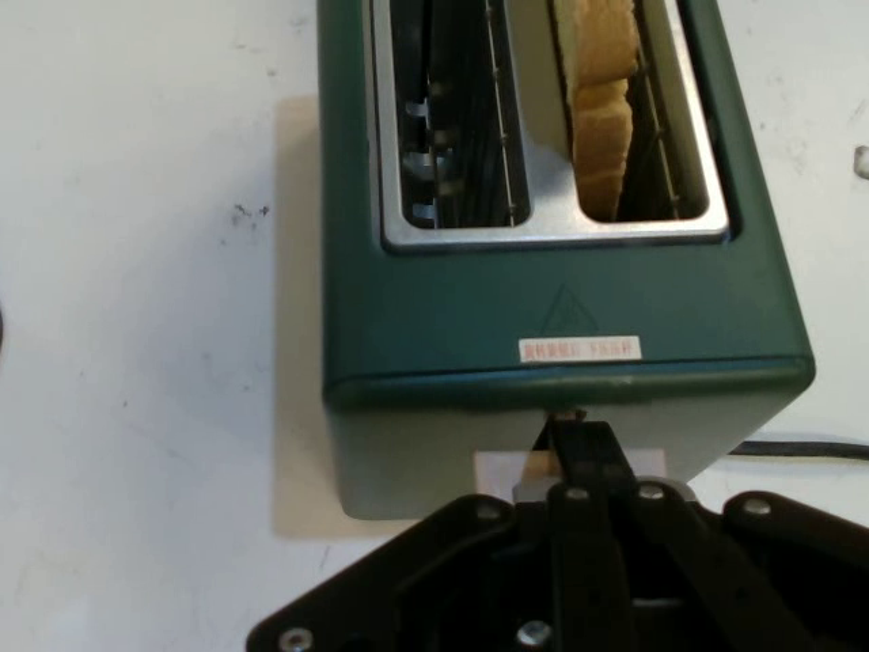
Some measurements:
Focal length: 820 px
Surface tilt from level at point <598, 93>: 62 degrees
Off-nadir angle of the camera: 24 degrees
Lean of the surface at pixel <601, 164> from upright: 11 degrees
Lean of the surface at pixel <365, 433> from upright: 1 degree
